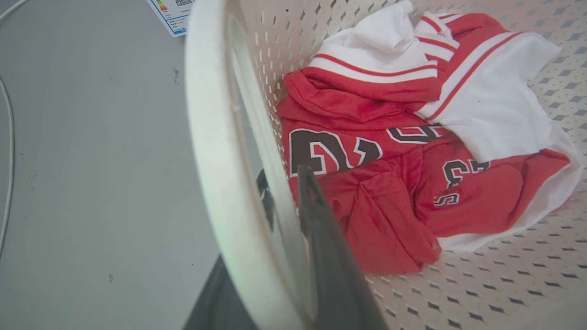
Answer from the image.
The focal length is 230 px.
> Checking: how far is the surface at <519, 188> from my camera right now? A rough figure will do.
About 209 mm from the camera.
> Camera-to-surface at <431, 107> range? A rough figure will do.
The depth is 229 mm.
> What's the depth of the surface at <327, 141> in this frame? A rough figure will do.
Approximately 235 mm.
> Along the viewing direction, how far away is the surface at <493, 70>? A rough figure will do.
Maybe 222 mm.
